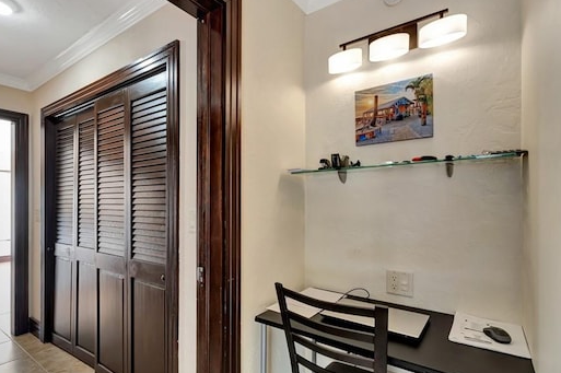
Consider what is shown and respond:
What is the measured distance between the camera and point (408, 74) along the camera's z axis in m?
1.50

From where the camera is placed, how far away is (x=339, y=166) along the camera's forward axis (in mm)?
1616

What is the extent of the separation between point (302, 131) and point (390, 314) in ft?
3.72

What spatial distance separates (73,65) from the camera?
8.11 ft

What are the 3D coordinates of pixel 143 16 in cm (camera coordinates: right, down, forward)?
(-88, -109, 188)

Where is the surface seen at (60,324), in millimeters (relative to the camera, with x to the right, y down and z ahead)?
(-1997, 1254, 2617)

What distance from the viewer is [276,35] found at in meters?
1.63

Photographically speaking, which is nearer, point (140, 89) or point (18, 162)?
point (140, 89)

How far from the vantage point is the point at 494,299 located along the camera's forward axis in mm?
1258

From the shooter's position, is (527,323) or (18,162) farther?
(18,162)

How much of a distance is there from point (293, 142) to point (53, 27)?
199 centimetres

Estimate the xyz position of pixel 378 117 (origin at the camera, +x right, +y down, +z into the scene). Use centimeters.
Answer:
(54, -38, 157)

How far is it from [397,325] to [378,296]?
343mm

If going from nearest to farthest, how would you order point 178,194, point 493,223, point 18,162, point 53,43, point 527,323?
1. point 527,323
2. point 493,223
3. point 178,194
4. point 53,43
5. point 18,162

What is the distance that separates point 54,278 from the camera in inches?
108

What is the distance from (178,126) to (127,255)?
0.97 meters

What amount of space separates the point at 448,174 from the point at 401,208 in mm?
275

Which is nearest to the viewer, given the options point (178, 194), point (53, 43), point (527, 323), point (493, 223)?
point (527, 323)

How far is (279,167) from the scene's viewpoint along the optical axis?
162 centimetres

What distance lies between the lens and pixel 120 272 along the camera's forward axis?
2006 mm

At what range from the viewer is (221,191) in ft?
4.31

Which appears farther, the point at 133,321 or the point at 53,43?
the point at 53,43

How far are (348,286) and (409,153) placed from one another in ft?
2.66
